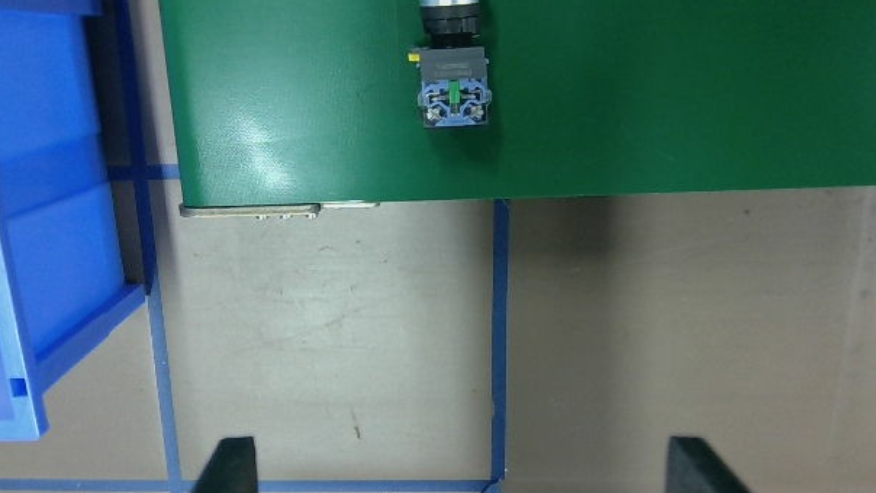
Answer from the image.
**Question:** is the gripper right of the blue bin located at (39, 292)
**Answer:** Yes

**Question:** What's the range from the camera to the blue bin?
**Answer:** Depth: 35.9 centimeters.

